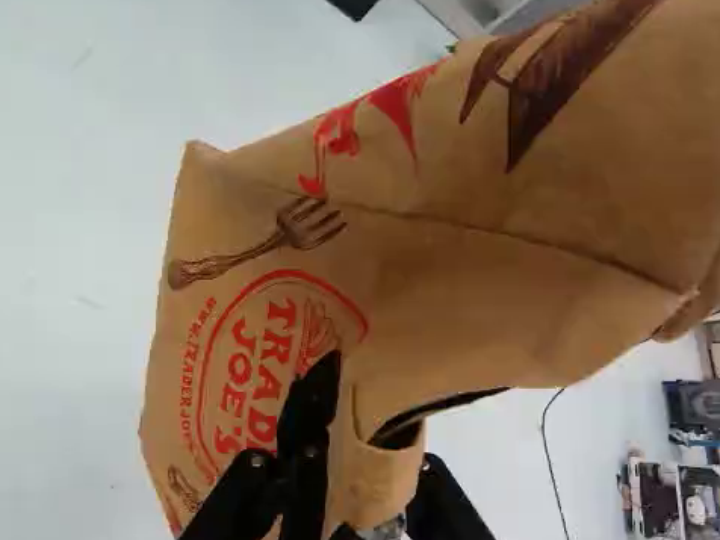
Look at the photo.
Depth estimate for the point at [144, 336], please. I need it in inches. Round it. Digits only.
30
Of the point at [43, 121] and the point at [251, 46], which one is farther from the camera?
point at [251, 46]
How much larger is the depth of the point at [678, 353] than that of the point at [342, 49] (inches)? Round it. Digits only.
136
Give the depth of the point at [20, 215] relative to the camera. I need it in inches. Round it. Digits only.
27
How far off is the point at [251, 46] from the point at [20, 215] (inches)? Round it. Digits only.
33
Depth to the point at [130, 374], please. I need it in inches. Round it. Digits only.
29
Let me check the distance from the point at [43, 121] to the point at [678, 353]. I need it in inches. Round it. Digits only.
262
